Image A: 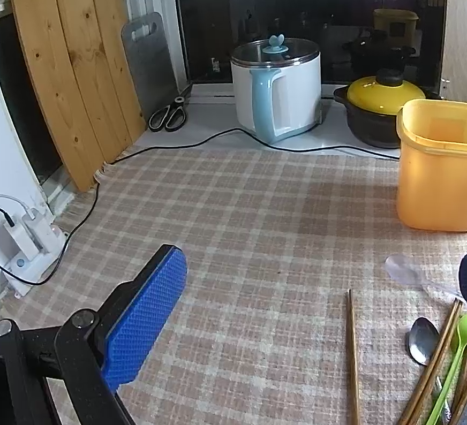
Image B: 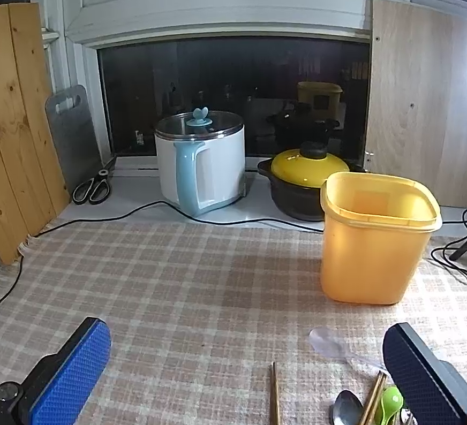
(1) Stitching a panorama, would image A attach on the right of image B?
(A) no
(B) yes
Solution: A
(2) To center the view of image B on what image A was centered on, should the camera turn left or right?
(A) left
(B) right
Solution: A
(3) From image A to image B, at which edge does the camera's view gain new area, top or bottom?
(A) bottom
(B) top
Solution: B
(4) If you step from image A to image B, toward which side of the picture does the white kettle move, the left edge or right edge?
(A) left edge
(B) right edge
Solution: A
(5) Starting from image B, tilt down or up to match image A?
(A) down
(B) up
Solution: A
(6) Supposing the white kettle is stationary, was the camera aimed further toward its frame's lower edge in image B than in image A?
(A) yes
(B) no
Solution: B
